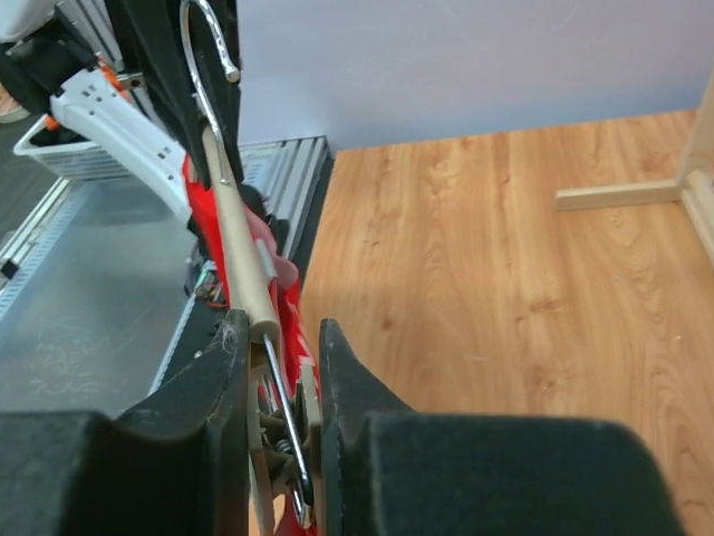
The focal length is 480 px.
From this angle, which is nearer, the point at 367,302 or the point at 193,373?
the point at 193,373

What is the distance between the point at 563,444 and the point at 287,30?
758mm

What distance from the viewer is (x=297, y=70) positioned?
0.74 meters

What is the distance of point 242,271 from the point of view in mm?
153

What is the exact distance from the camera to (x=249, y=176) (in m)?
0.80

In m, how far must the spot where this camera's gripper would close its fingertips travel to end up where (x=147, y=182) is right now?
0.45

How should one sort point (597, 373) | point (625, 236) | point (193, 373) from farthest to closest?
point (625, 236), point (597, 373), point (193, 373)

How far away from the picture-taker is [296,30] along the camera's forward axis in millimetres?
692

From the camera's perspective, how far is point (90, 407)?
56.4cm

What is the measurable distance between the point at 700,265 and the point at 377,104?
18.86 inches

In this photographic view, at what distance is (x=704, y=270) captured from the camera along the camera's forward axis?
1.704ft

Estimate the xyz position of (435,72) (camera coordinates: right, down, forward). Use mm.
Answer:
(115, -289, 717)

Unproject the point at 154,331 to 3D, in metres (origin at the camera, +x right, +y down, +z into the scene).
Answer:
(-0.273, 0.085, 0.624)

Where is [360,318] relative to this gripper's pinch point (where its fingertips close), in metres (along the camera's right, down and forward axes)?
(0.023, 0.041, 0.421)

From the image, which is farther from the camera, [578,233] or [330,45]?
[330,45]

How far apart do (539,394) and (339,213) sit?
0.36 meters

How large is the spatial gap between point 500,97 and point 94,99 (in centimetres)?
55.9

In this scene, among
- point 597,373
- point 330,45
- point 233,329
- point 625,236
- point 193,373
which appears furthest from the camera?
point 330,45

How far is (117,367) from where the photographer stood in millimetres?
595

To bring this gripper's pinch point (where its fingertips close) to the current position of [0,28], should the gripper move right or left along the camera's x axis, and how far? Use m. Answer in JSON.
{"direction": "left", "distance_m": 0.326}

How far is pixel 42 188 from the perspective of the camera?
8.470ft

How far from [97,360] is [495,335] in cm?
50.4

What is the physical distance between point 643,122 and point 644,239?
22.0 cm

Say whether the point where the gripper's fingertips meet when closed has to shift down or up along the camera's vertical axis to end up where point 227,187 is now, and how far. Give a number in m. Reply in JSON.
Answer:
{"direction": "up", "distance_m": 0.055}

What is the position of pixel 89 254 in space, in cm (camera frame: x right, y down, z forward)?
(-45.0, -2.3, 76.8)

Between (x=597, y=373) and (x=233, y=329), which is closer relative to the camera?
(x=233, y=329)

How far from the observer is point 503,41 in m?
0.67
